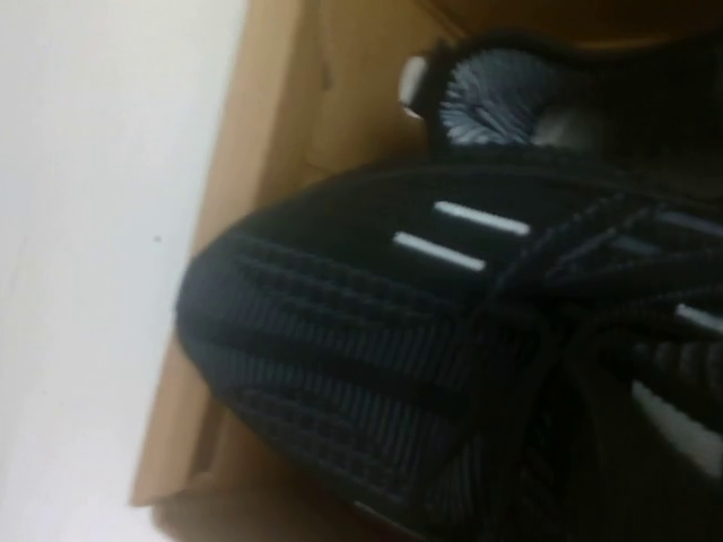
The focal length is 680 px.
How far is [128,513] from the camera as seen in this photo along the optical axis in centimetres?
43.8

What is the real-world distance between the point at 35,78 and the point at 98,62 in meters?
0.108

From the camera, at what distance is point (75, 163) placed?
56.0cm

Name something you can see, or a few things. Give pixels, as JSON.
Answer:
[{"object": "shoe", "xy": [374, 374]}]

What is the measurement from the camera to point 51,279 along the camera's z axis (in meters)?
0.551

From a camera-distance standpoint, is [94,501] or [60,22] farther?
[60,22]

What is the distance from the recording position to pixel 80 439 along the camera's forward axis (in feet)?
1.588

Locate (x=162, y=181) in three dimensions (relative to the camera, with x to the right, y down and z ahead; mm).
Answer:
(-133, -69, 480)

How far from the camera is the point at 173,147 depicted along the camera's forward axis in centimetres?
47.8

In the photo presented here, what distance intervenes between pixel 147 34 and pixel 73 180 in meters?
0.132

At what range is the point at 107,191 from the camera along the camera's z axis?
1.709 feet

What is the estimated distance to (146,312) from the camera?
46.4 centimetres

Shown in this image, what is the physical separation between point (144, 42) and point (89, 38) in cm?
8.5

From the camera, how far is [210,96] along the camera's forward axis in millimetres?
462

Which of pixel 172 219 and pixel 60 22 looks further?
pixel 60 22

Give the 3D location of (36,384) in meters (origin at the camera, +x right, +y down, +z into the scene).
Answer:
(-0.246, 0.083, 0.536)

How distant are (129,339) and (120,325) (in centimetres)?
1.6
